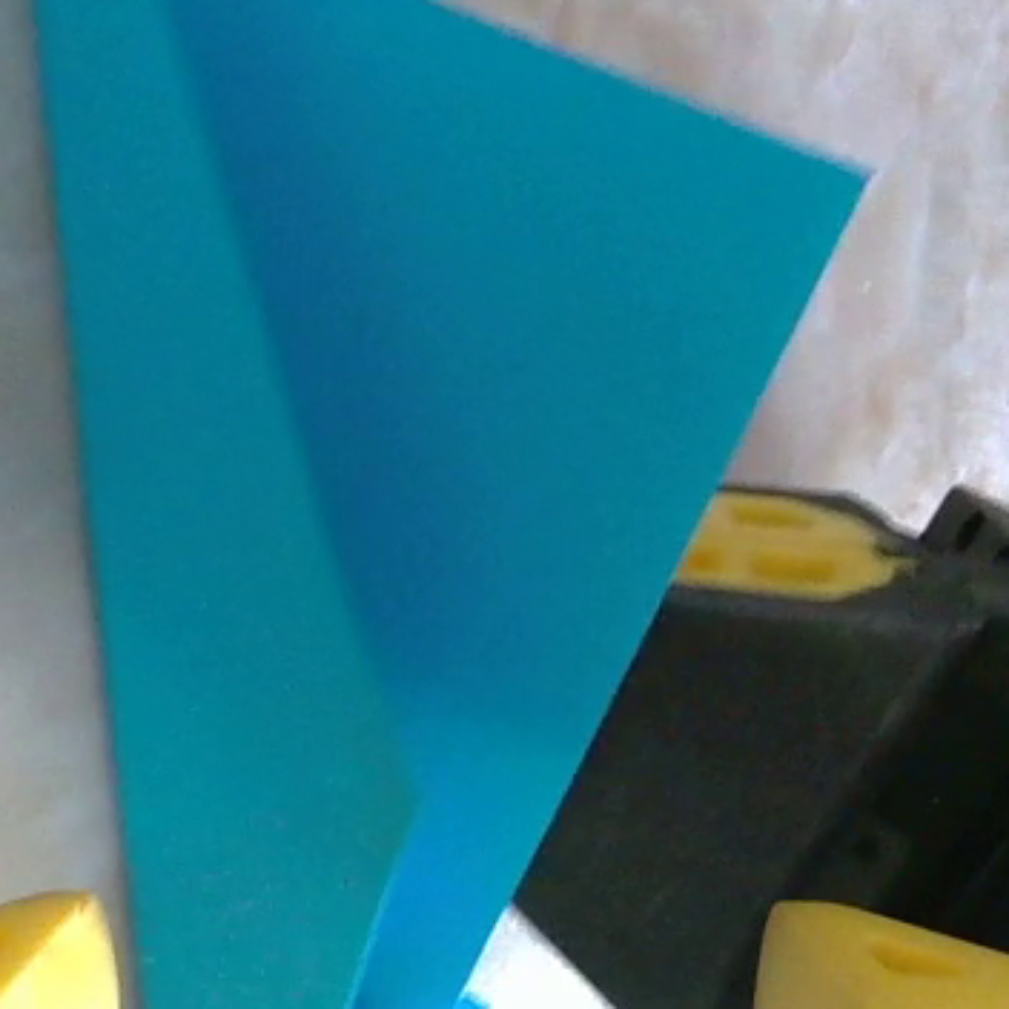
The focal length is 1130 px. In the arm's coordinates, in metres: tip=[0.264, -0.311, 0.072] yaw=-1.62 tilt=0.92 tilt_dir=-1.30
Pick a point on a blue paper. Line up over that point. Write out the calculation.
Blue paper: pixel (437, 302)
Going straight down, the gripper lands at: (49, 777)
Gap right in the picture ≈ 0.016 m
Gap up in the picture ≈ 0.053 m
Picture right, in the arm's axes = (cos(yaw), sin(yaw)) = (cos(-1.62), sin(-1.62)) = (-0.049, -0.999)
Picture up, in the arm's axes = (-sin(yaw), cos(yaw)) = (0.999, -0.049)
Move = gap right × picture right + gap up × picture up = 0.016 × (-0.049, -0.999) + 0.053 × (0.999, -0.049) = (0.052, -0.019) m
New position = tip + move = (0.264, -0.311) + (0.052, -0.019) = (0.316, -0.330) m
Distance to move = √(0.052² + (-0.019)²) = 0.055 m
Already lined up (within 0.02 m)? 0.055 ≥ 0.02, so no
